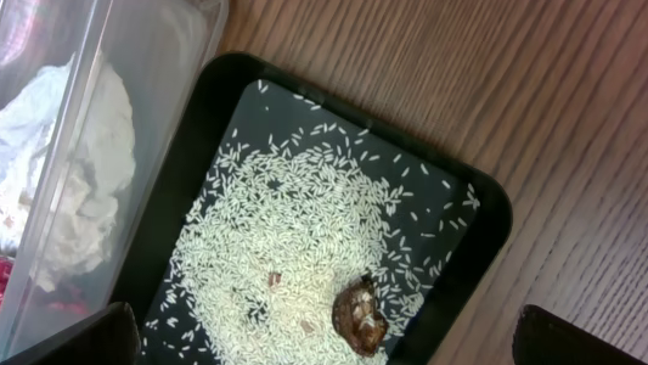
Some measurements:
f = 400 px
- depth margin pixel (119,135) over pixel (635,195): 51 mm
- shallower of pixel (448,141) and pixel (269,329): pixel (448,141)
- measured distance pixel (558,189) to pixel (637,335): 96 mm
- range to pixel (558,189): 225 mm
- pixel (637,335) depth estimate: 225 mm
